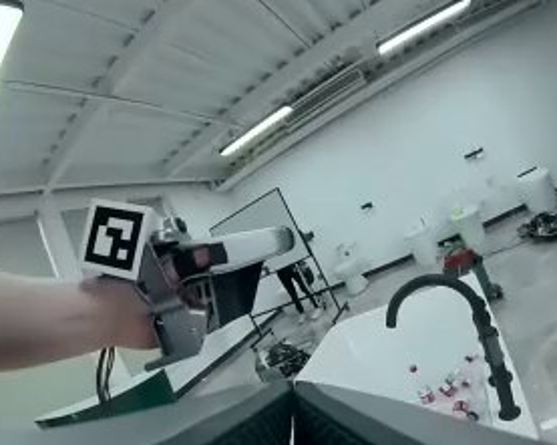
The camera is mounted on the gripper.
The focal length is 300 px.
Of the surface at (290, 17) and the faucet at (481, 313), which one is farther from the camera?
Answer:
The surface at (290, 17)
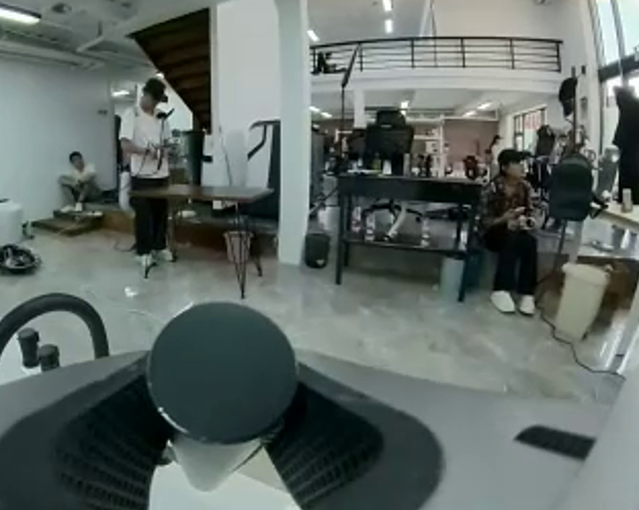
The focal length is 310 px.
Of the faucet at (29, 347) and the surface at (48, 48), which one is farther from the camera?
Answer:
The surface at (48, 48)
